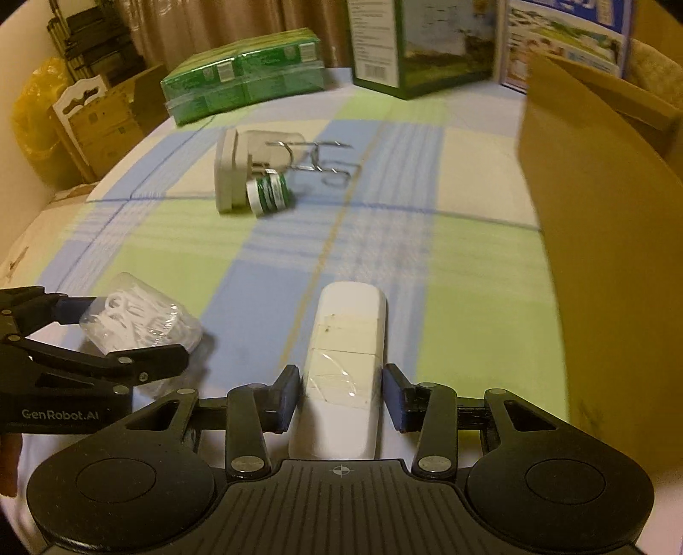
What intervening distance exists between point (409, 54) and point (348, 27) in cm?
12.1

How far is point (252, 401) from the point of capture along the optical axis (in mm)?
89

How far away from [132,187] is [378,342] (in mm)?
395

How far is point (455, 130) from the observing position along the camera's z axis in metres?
0.33

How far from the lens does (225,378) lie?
0.584 ft

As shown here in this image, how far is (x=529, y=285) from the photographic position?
195mm

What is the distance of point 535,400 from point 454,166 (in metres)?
0.23

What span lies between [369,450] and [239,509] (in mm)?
84

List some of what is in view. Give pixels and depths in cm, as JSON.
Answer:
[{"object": "brown carton", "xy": [597, 213], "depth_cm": 12.5}, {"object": "white case", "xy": [343, 370], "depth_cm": 14.3}]

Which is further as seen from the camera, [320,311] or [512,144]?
[512,144]

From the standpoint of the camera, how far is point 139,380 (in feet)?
0.42

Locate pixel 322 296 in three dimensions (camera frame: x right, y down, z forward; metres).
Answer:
(-0.010, 0.000, 0.191)

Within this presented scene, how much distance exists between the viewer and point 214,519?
0.131ft

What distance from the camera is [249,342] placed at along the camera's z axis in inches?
7.55

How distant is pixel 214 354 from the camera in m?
0.19

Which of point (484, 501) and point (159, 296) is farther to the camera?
point (159, 296)

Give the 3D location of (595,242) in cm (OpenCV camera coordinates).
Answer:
(13.6, -2.8, 12.9)

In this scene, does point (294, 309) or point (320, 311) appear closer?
point (320, 311)
